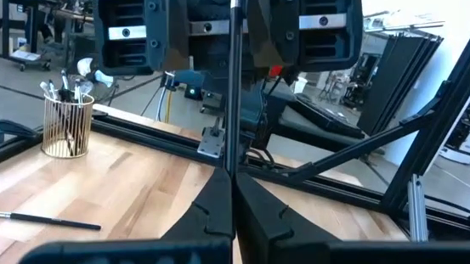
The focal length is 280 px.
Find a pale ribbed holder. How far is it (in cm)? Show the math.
Pixel: (68, 115)
Edge pixels: (65, 157), (69, 103)
Span in the image = sqrt((69 - 65)^2 + (157 - 103)^2) = 54 px
Physical span: about 9.7 cm
Depth = focal length * physical span / span in the image = 280 * 9.7 / 54 = 50.3 cm
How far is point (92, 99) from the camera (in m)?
0.497
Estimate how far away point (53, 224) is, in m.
0.337
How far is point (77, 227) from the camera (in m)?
0.343
